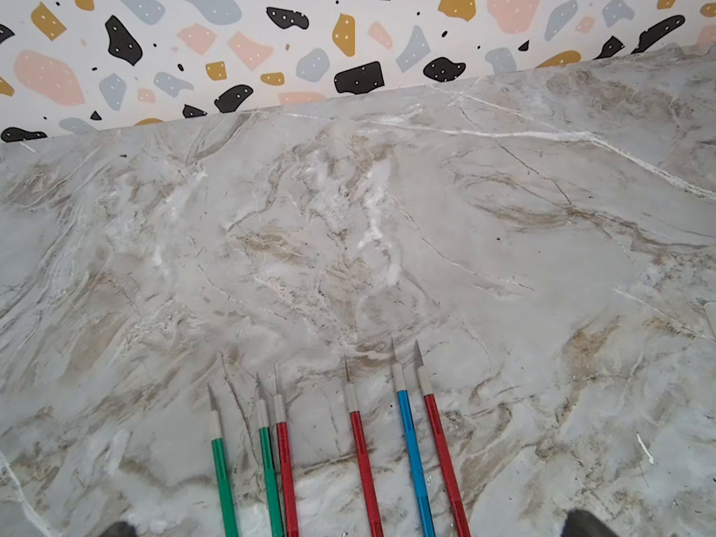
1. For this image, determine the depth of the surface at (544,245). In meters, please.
approx. 0.371 m
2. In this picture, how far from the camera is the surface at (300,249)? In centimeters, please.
approx. 38.0 cm
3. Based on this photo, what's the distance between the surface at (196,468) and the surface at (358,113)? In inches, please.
approx. 14.5 in
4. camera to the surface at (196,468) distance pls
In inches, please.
approx. 11.1 in
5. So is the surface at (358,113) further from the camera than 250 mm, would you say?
yep
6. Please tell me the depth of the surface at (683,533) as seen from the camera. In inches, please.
approx. 9.9 in
